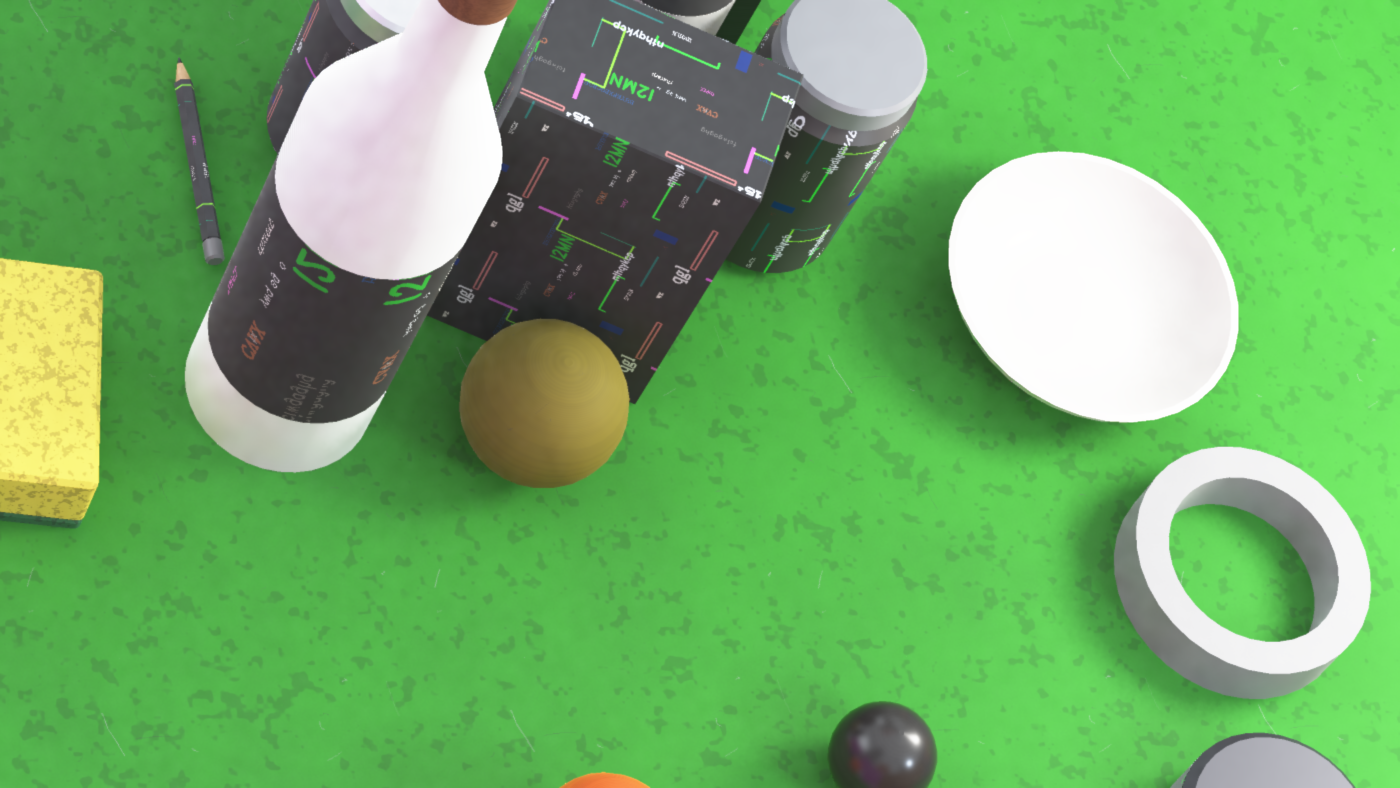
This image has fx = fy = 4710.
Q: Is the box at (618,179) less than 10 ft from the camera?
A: yes
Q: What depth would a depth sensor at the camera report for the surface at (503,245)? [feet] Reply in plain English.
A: 6.0 ft from the camera.
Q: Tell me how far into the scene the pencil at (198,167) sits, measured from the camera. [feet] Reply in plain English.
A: Estimated at 6.2 ft.
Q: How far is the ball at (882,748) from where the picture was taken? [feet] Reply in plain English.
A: Its depth is about 6.0 ft.
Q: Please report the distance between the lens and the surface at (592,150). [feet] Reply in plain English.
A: 5.8 ft from the camera.
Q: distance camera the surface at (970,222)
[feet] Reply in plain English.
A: Around 6.5 ft.
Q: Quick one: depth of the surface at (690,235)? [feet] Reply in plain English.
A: The depth is 5.9 ft.
